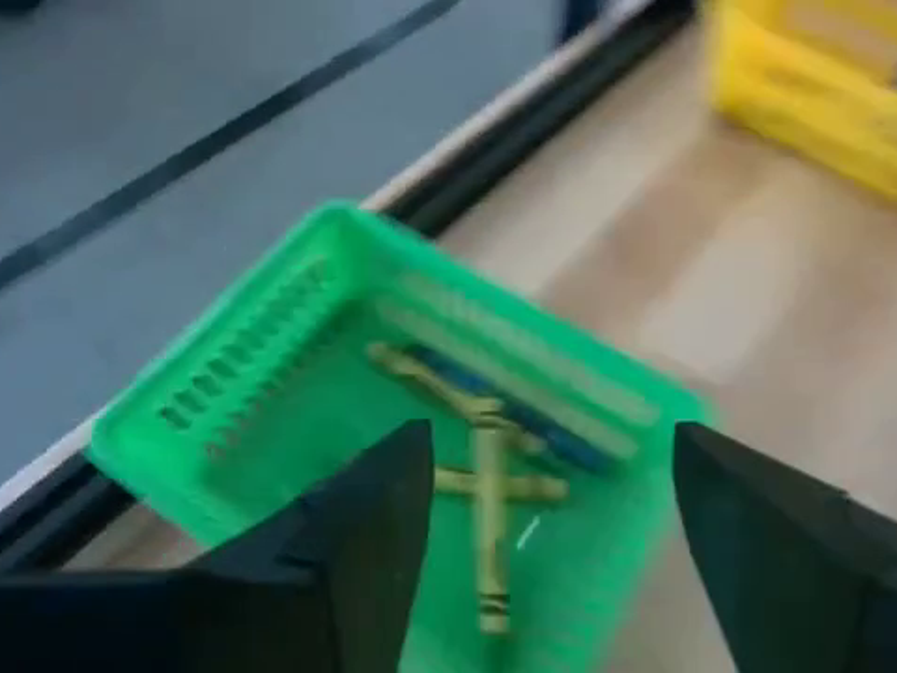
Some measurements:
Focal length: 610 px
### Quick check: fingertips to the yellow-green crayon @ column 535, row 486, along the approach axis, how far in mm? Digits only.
89

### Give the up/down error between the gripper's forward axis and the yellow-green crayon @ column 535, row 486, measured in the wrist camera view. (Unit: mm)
down: 67

